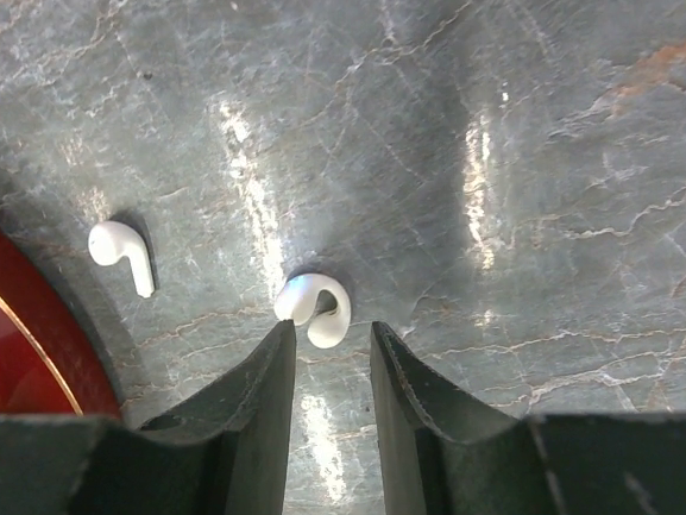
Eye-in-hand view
Is the point at column 413, row 406 less than 0.2 meters from the camera?
Options: Yes | No
Answer:
Yes
what depth is the point at column 186, row 308 at
Options: 0.358 meters | 0.178 meters | 0.044 meters | 0.088 meters
Answer:
0.178 meters
Tell me how far into the scene the point at column 604, row 180 sits, measured from the camera.
Options: 0.138 meters | 0.094 meters
Answer:
0.138 meters
What is the Euclidean distance between the point at column 8, row 324 and the point at column 604, row 180?
Options: 0.420 meters | 0.125 meters | 0.229 meters | 0.769 meters
Answer:
0.229 meters
How far away does the point at column 52, row 12 sit from the point where this was shot?
Options: 0.139 meters | 0.073 meters
Answer:
0.139 meters
Give me the range from the camera to the point at column 222, row 435.
Options: 0.457 meters | 0.122 meters | 0.063 meters | 0.236 meters
Answer:
0.063 meters
What distance is there between the point at column 52, row 12 and the point at column 186, row 308?
Options: 0.059 meters | 0.105 meters | 0.187 meters | 0.033 meters
Answer:
0.105 meters
